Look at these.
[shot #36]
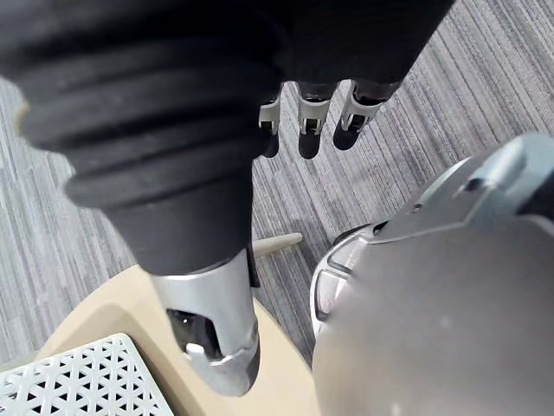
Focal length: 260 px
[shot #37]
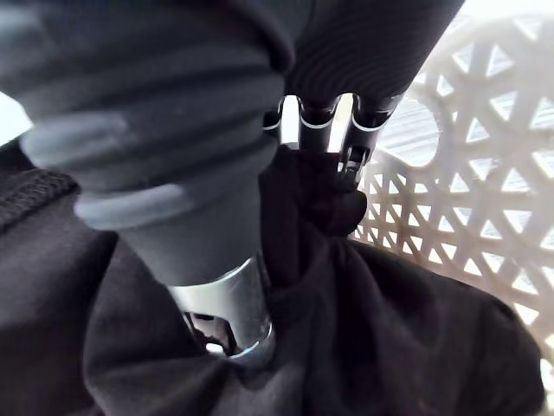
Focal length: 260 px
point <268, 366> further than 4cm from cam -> yes
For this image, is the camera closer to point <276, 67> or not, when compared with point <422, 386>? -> yes
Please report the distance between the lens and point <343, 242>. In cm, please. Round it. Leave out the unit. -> 13
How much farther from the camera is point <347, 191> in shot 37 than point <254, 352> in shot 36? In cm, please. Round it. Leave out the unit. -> 7
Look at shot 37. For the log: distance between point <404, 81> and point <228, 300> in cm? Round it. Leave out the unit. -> 9
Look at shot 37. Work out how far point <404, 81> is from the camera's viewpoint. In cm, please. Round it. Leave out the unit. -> 9
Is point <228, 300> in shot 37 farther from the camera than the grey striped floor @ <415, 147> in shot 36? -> no
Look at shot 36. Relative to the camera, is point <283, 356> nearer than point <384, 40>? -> no
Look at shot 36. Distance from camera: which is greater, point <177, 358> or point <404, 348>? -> point <177, 358>
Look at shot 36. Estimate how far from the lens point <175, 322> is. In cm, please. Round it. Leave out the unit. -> 6
